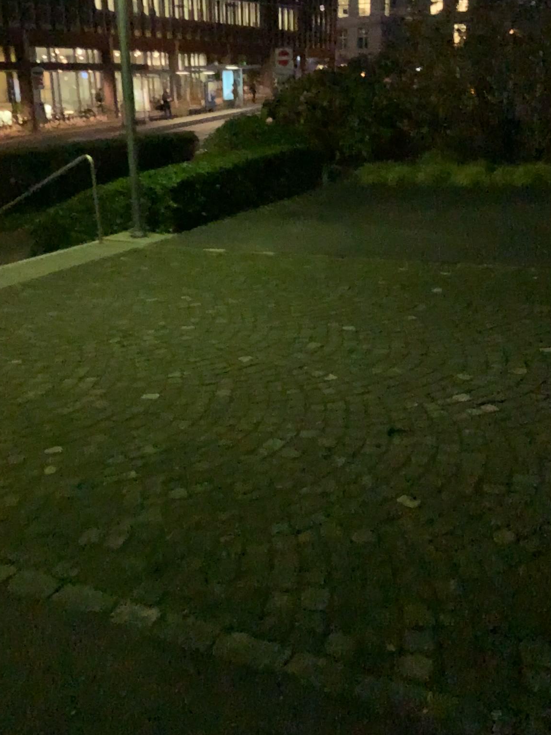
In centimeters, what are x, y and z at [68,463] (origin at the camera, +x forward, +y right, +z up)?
(341, -92, -43)

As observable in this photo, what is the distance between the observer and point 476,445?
346cm

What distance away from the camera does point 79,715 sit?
6.61 feet

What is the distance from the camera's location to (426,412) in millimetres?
3828

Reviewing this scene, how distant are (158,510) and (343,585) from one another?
33.0 inches

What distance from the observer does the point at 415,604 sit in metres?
2.43

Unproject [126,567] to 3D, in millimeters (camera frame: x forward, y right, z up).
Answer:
(2645, -510, -684)

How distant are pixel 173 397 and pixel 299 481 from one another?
1.15 metres

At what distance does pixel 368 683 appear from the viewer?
2.12 meters

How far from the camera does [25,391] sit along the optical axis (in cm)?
427

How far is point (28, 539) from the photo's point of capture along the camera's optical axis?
2833 mm

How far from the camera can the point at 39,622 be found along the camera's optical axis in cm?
238

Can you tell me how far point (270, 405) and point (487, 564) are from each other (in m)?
1.61

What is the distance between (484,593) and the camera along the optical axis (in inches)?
97.4

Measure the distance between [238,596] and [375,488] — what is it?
86 centimetres

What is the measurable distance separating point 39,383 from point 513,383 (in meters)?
2.62

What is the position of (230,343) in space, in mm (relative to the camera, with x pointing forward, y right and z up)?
(4944, -286, 151)
